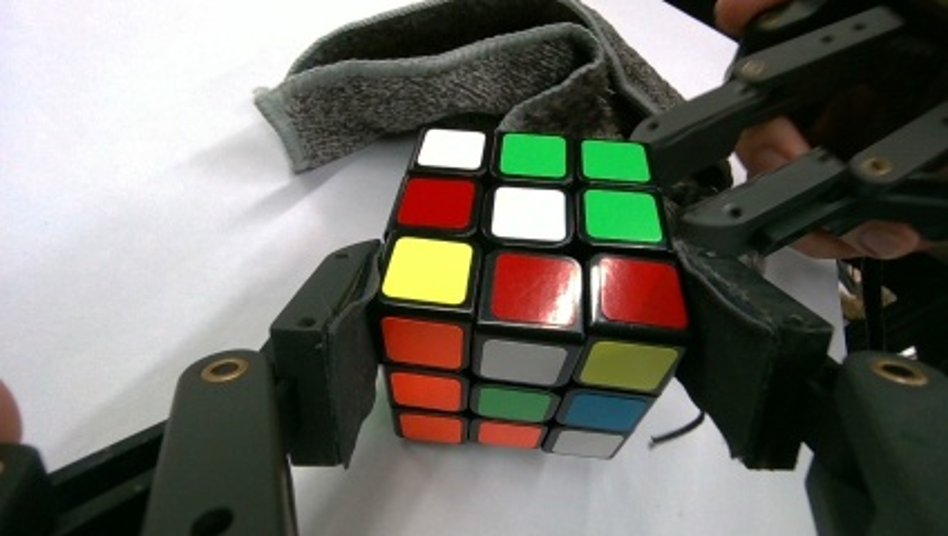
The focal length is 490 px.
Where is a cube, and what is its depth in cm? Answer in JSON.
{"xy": [531, 293], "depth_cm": 8.4}
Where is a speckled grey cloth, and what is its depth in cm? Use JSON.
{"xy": [448, 68], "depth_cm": 16.0}
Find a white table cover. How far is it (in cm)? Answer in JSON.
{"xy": [121, 211], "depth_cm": 13.7}
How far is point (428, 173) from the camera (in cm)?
10.1
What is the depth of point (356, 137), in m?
0.175
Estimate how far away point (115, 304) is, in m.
0.121
